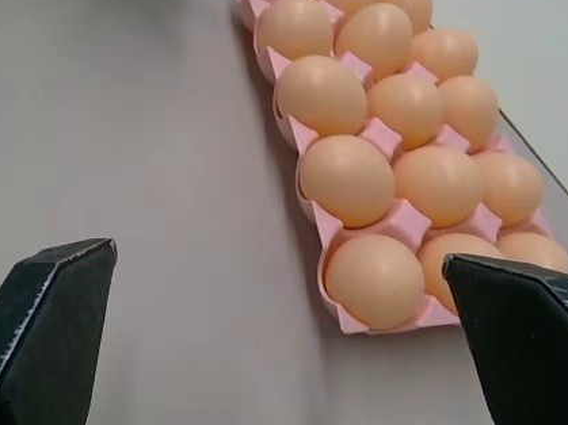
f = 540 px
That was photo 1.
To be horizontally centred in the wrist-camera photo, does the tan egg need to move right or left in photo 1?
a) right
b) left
b
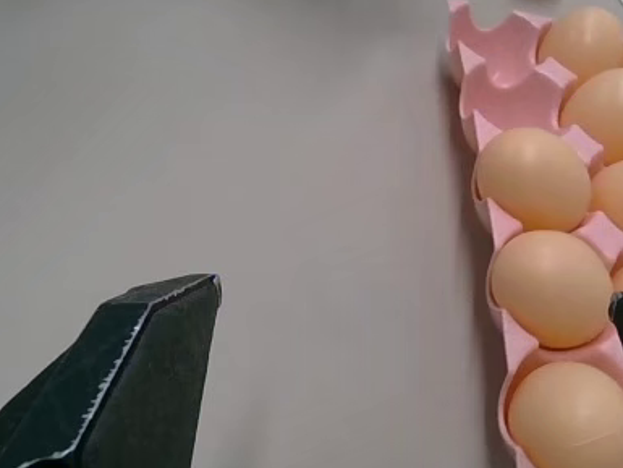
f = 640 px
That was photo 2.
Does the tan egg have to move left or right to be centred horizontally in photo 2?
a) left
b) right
a
